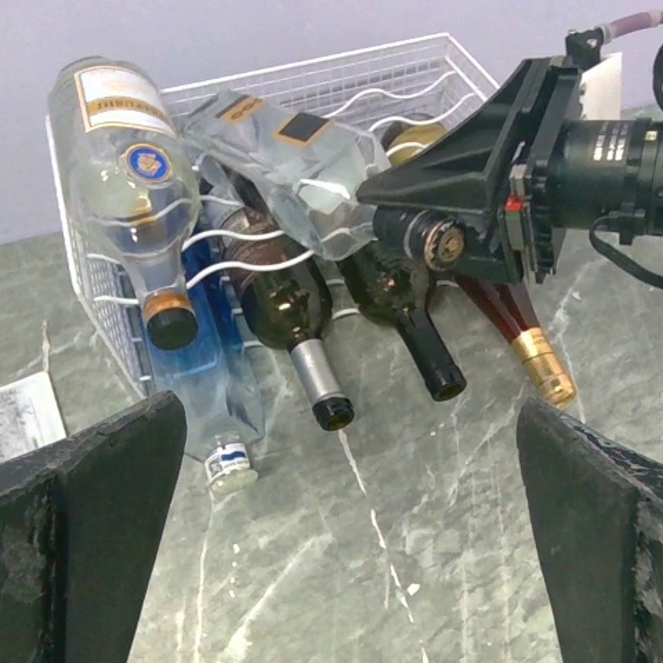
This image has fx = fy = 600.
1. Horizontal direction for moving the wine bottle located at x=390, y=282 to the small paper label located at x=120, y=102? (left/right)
left
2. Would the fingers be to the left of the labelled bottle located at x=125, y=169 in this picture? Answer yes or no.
No
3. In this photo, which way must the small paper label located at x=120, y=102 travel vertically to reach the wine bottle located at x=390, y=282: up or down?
down
